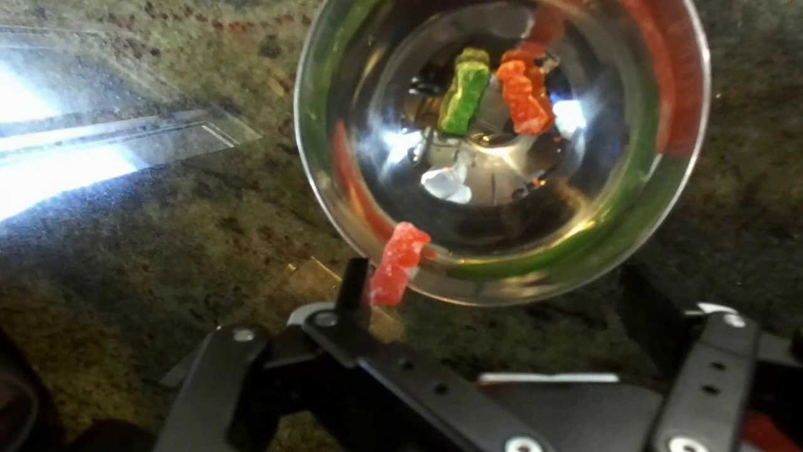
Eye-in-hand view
object width the green gummy bear seen at x=465, y=94 (mm): 13
the green gummy bear seen at x=465, y=94 depth from viewpoint (mm): 183
the green gummy bear seen at x=465, y=94 actual length (mm): 30
the orange gummy bear seen at x=527, y=97 z-depth (mm): 179
